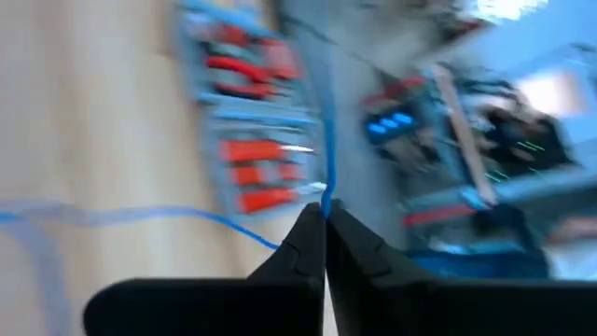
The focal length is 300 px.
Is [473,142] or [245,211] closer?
[245,211]

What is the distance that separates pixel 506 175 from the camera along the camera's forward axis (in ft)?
9.759

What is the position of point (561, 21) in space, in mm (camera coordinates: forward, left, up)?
(3080, -2735, 1510)

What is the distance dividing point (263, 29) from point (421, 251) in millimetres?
3058

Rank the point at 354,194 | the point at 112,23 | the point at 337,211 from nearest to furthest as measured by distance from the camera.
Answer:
1. the point at 337,211
2. the point at 112,23
3. the point at 354,194

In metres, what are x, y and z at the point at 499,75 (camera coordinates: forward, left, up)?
(3.330, -2.268, 1.027)

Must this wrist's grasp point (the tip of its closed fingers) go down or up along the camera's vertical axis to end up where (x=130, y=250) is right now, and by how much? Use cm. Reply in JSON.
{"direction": "down", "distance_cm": 4.6}

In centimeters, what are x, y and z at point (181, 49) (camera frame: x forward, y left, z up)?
(32.3, 12.6, 12.8)

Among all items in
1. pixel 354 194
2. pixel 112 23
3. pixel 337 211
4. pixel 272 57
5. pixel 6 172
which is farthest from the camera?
pixel 354 194

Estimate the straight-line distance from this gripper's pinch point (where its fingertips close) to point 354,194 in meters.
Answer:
2.255

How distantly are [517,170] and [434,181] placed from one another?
76.6cm

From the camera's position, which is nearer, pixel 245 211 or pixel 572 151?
pixel 245 211

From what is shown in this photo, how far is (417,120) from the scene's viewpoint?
2660mm

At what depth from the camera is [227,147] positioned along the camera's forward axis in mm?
308

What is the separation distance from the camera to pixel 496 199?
9.365 feet

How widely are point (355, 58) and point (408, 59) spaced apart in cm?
136.8

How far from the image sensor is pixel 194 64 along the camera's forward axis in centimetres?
31.2

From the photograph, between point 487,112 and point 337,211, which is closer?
point 337,211

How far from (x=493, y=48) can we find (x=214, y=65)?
4086mm

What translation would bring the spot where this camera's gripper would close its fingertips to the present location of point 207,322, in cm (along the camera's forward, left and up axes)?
(-7.6, 2.1, 0.1)

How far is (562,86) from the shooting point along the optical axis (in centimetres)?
298.0

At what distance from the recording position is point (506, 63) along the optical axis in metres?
3.317

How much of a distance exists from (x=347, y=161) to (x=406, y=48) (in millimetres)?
2751

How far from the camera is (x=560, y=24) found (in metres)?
3.084

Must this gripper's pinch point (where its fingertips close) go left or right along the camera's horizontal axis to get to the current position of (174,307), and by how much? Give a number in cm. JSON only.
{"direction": "left", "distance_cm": 2.4}

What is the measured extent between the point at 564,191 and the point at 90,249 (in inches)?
146.15

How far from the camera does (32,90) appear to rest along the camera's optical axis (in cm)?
21.0
